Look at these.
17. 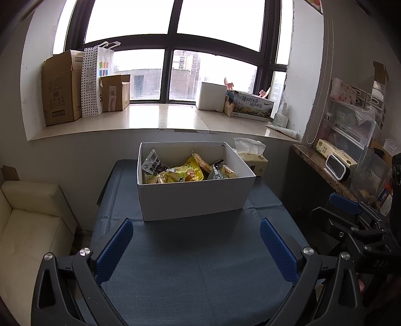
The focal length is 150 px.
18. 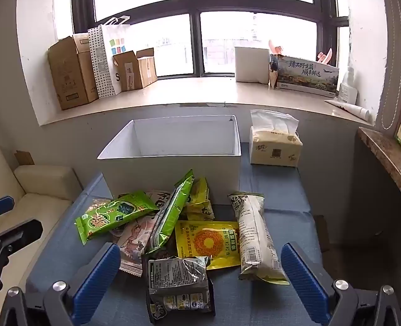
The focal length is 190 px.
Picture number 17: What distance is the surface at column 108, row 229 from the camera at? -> Roughly 31.8 cm.
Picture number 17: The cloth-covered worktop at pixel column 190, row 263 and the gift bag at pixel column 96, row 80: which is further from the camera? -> The gift bag, by depth.
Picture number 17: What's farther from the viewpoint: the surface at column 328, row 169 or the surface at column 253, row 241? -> The surface at column 328, row 169, I'd say.
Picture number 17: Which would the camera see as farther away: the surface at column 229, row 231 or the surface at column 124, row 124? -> The more distant is the surface at column 124, row 124.
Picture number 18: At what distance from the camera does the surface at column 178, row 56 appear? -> Approximately 102.5 cm.
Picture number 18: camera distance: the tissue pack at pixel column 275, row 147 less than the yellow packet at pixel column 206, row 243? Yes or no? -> no
